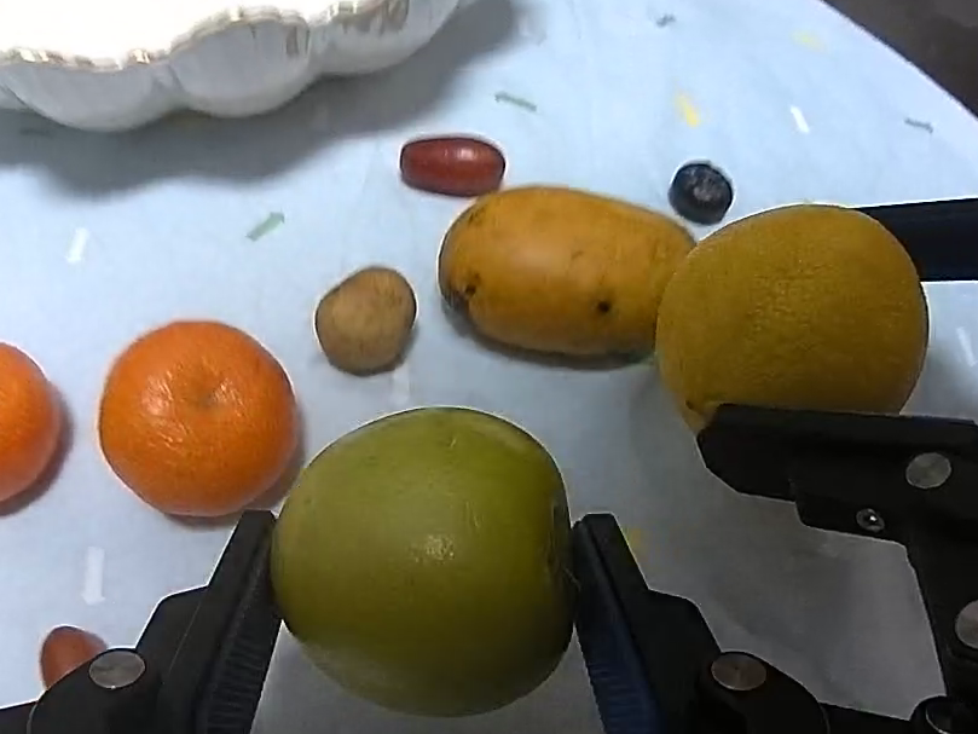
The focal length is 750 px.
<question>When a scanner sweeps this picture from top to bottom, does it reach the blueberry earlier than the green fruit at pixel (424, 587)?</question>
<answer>yes</answer>
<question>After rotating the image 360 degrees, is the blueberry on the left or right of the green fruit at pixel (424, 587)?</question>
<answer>right</answer>
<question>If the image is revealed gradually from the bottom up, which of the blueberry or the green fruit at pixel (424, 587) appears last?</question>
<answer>the blueberry</answer>
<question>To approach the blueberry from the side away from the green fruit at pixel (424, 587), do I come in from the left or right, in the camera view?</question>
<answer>right</answer>
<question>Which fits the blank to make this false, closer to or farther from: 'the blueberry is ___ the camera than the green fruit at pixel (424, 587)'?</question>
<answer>closer to</answer>
